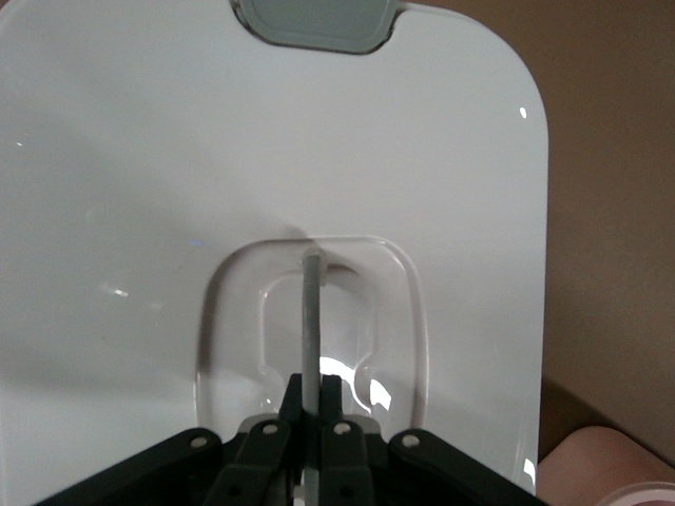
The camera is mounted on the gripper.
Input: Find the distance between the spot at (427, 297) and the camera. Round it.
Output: 19 centimeters.
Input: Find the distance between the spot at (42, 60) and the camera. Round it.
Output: 14 centimeters.
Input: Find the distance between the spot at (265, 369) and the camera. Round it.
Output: 17 centimeters.
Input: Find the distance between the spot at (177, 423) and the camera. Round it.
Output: 17 centimeters.
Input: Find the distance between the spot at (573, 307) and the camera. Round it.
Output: 48 centimeters.
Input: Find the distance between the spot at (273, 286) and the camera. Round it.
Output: 17 centimeters.
